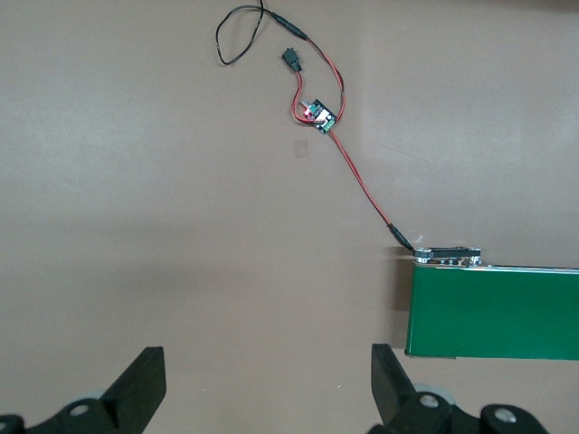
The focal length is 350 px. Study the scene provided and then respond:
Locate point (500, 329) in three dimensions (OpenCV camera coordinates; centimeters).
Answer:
(34.0, 17.7, 56.7)

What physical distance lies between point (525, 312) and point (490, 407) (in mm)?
572

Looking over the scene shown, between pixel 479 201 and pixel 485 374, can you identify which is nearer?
pixel 479 201

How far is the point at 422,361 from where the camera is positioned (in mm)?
647

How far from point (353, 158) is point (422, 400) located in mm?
523

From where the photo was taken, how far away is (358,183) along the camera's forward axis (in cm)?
60.4

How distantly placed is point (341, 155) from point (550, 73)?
37.9cm

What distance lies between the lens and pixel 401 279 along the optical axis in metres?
0.627

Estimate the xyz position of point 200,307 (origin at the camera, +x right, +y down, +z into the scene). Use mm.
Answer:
(-164, 155, 625)

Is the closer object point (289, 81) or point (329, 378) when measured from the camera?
point (289, 81)

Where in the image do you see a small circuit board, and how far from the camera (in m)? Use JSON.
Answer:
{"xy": [318, 117], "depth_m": 0.580}

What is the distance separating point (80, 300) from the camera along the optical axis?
0.618m

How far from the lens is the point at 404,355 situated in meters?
0.644

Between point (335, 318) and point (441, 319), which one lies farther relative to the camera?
point (335, 318)

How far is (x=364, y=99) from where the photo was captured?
1.925 ft

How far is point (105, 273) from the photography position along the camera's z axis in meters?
0.614

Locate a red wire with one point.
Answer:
[362,185]

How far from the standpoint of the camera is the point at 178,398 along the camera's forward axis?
0.645 metres

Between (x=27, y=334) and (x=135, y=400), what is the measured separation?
66.9cm
